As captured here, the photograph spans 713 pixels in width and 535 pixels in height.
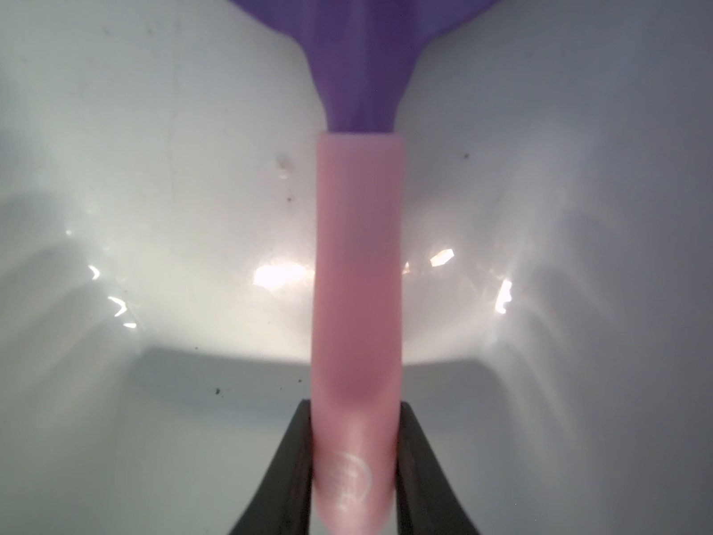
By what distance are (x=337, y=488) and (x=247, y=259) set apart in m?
0.063

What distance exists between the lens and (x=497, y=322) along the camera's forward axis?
3.93 inches

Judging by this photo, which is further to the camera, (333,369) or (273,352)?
(273,352)

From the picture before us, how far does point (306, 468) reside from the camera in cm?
7.9

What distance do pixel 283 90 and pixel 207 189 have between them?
32 mm

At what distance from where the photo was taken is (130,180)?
0.253ft

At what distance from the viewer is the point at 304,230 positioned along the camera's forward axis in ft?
0.278

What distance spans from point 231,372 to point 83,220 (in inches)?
2.81

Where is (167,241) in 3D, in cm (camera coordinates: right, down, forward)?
(-5.8, -0.8, 8.8)

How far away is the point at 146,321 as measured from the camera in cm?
10.9

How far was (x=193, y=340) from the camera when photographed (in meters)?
0.114

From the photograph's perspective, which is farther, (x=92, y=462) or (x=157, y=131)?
(x=92, y=462)

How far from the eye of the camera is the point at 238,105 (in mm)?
66

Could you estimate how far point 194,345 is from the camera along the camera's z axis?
0.378 feet

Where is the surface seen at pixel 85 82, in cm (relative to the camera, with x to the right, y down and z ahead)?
(-6.2, -4.0, 6.4)
